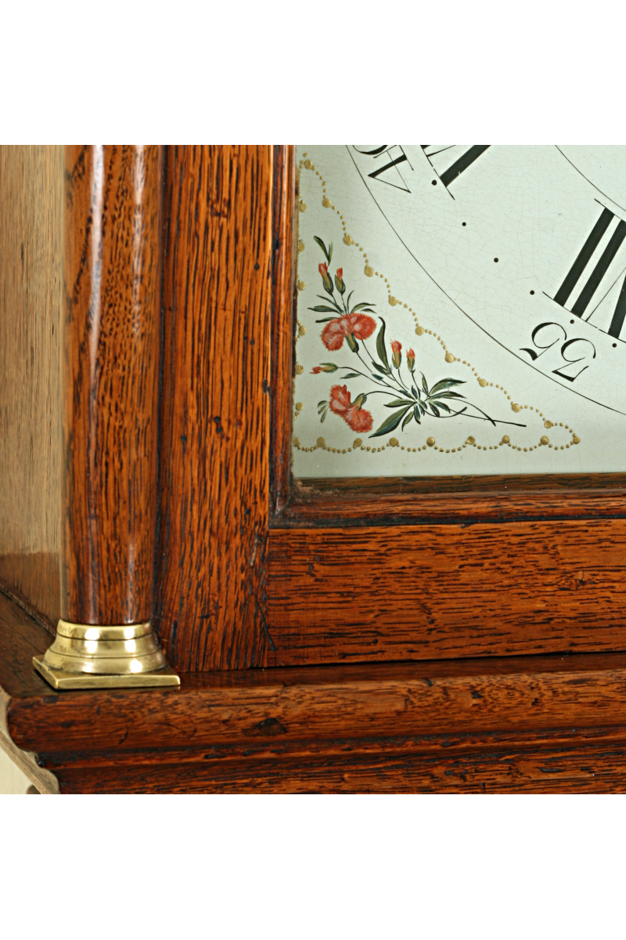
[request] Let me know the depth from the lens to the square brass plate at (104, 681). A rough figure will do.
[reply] 49 centimeters
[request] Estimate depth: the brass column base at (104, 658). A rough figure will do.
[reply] 49 centimeters
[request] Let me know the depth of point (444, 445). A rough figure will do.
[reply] 55 centimeters
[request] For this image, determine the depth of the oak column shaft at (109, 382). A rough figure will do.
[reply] 49 centimeters
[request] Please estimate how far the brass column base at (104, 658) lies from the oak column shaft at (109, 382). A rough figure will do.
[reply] 9 centimeters
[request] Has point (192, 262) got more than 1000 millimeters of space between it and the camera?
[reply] no
